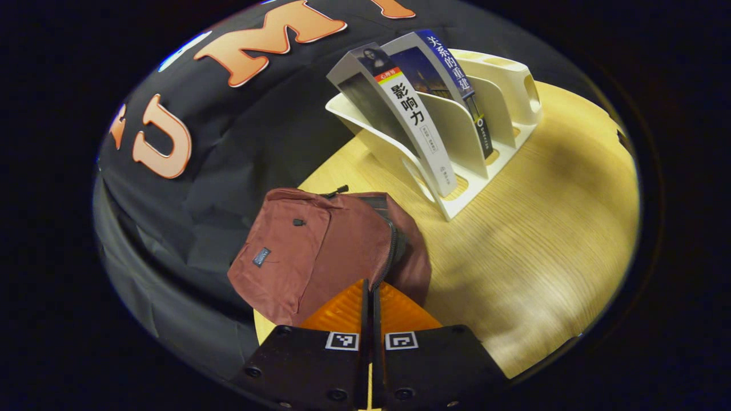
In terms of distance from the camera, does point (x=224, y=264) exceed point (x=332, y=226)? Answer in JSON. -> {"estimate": true}
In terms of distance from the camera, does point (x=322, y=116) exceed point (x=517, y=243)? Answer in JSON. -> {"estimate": true}
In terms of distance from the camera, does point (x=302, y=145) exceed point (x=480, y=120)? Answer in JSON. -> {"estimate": true}
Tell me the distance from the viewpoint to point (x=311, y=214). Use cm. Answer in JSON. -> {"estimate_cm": 31.7}
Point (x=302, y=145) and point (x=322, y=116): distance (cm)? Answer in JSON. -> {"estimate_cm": 12.3}
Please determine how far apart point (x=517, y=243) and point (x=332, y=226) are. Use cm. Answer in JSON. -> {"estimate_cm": 26.7}
